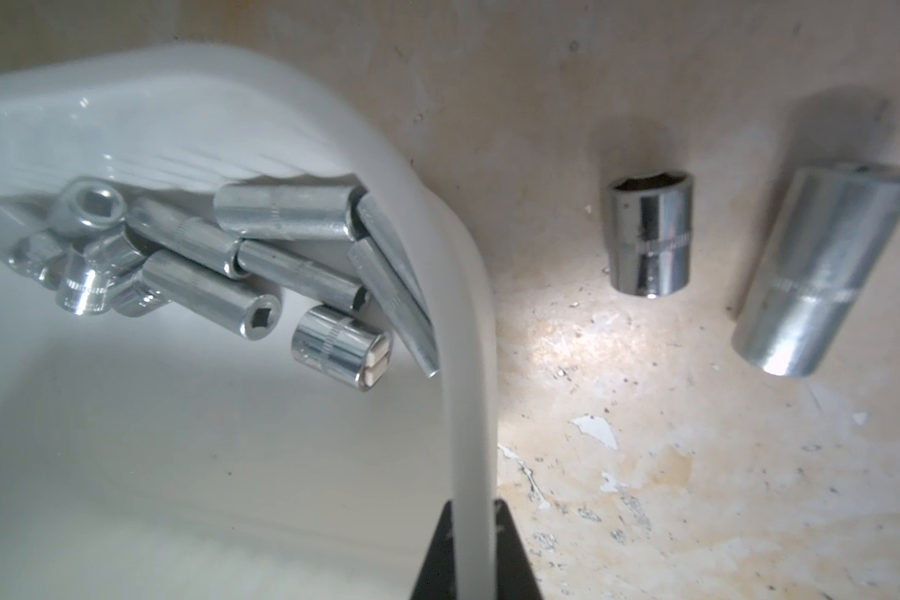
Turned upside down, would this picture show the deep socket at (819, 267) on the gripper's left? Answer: yes
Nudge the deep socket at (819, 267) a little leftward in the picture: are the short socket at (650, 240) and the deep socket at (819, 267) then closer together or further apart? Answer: closer together
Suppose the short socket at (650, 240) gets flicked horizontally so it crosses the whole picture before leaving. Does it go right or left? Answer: left
